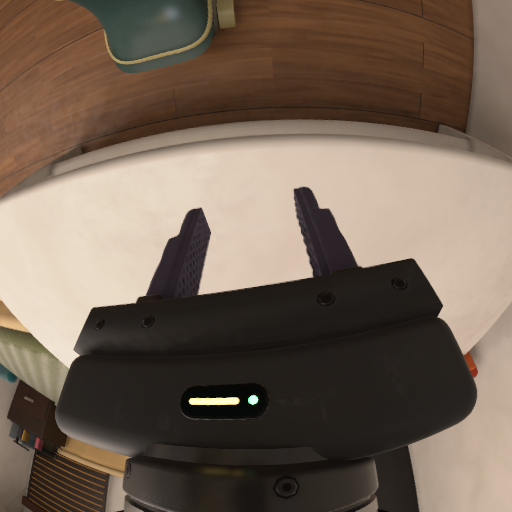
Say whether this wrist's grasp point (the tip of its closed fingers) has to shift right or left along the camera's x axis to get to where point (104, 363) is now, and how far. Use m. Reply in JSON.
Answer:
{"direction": "left", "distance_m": 0.039}

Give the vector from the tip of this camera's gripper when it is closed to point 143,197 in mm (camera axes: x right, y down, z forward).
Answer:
(-167, -61, 191)

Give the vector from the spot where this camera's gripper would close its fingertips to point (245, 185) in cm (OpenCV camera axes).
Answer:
(-1.1, -7.1, 18.6)

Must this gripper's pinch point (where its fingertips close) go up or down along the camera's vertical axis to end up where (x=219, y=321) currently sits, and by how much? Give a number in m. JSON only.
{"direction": "down", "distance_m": 0.045}

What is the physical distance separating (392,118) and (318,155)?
91.9cm

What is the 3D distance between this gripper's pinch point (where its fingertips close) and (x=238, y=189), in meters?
0.202

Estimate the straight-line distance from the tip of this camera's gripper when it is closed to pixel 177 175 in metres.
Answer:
0.220

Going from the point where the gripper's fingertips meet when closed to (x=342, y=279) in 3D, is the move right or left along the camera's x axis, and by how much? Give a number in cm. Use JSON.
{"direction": "right", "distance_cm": 2.7}

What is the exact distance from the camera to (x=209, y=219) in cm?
37.0

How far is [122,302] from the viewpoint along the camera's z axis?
50.0cm

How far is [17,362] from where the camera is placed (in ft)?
3.975

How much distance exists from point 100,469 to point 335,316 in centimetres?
385.6

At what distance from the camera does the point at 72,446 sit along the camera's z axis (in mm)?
2010

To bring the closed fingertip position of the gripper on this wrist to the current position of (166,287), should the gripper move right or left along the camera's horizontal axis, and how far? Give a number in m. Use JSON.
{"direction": "left", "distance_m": 0.033}

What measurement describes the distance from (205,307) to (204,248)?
77 mm

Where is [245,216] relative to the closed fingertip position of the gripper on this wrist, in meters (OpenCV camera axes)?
(-0.012, -0.032, 0.218)

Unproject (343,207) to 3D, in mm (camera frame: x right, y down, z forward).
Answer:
(135, -75, 359)

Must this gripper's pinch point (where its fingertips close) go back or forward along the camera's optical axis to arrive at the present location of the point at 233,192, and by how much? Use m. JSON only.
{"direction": "forward", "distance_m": 0.192}

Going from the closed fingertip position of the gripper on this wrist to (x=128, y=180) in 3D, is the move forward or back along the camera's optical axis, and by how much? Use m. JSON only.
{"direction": "forward", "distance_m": 0.171}

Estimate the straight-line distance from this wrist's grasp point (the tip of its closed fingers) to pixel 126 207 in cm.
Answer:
28.8
